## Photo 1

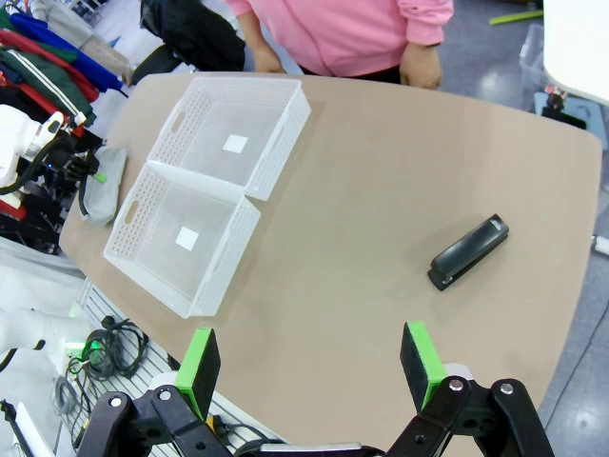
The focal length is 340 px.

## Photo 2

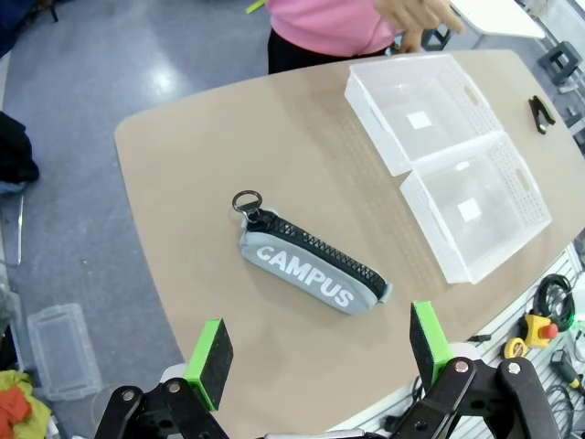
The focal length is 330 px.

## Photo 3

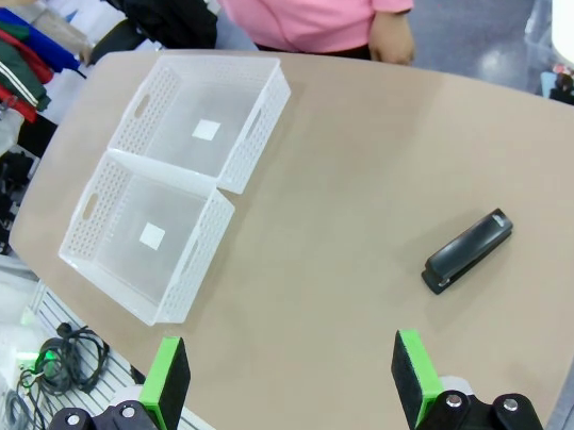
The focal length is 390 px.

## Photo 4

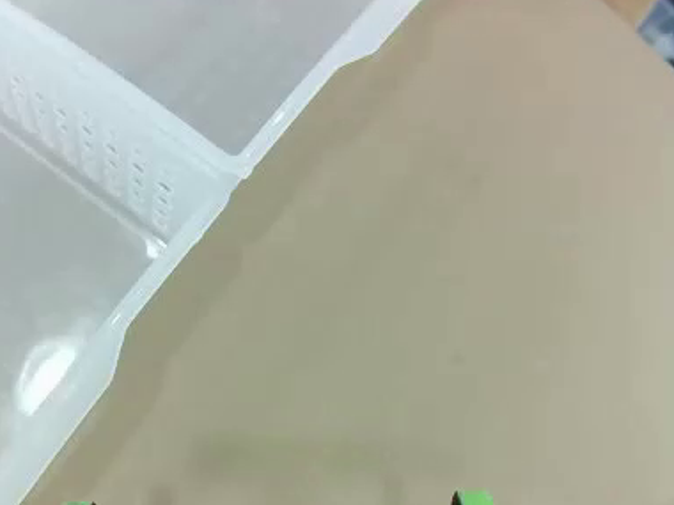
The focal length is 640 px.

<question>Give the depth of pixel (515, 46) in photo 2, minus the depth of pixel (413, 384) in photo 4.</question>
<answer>83.6 inches</answer>
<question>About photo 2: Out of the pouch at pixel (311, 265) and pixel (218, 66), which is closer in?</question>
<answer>the pouch at pixel (311, 265)</answer>
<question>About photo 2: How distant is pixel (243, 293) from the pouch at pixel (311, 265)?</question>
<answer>4.4 inches</answer>
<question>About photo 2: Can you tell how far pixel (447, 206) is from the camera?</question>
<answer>22.8 inches</answer>
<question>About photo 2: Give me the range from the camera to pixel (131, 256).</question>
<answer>51.6 inches</answer>
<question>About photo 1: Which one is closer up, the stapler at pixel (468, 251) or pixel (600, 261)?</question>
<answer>the stapler at pixel (468, 251)</answer>
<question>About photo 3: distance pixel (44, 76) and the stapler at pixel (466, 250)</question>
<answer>82.4 inches</answer>
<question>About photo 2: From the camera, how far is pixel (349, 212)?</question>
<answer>21.2 inches</answer>
